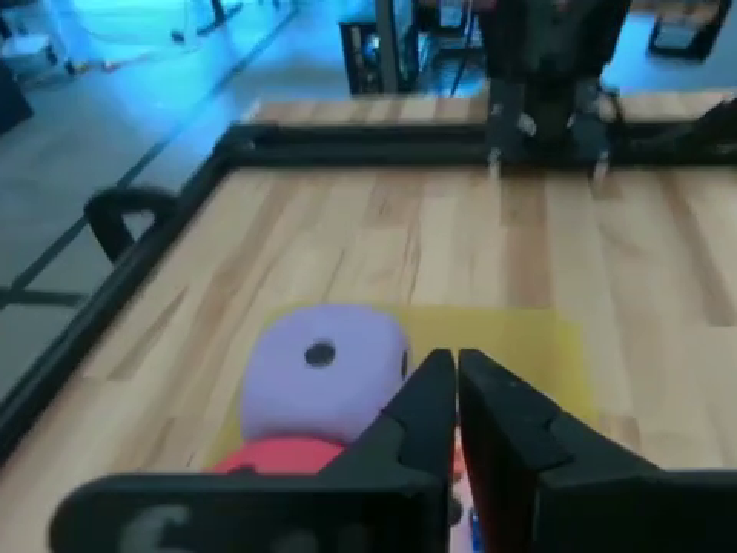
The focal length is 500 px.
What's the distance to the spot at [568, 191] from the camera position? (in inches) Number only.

18.8

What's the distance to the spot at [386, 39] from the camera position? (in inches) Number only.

66.0

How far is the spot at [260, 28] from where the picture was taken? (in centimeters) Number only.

396.6

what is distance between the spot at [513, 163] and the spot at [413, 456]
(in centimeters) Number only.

48.8

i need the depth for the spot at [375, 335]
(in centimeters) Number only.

27.0

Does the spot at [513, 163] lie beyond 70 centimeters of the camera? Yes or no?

No

